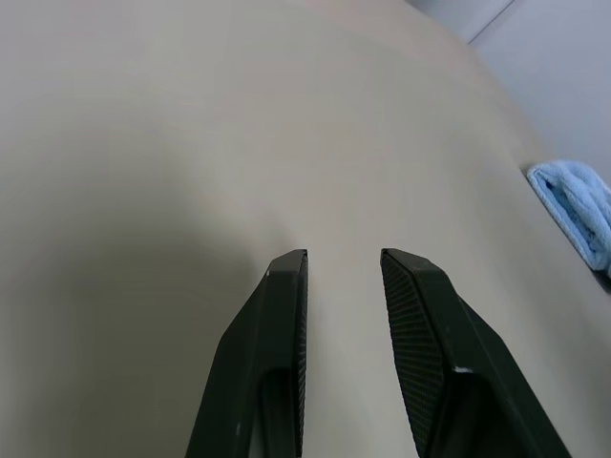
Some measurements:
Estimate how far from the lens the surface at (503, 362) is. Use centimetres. Depth: 6.1 cm.
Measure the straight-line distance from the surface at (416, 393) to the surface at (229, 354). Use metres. Close to 0.036 m.
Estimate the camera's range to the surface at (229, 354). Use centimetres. 6.4 cm from the camera.
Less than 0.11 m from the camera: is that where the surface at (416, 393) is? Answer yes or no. Yes
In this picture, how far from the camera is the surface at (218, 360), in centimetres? I'd say 6.3 cm.
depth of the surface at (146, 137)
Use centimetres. 14.1 cm from the camera.
